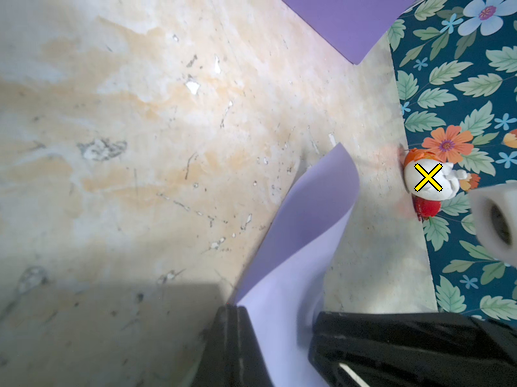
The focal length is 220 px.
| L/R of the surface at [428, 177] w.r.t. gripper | Right. |
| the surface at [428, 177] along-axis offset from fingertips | 26.9 cm. |
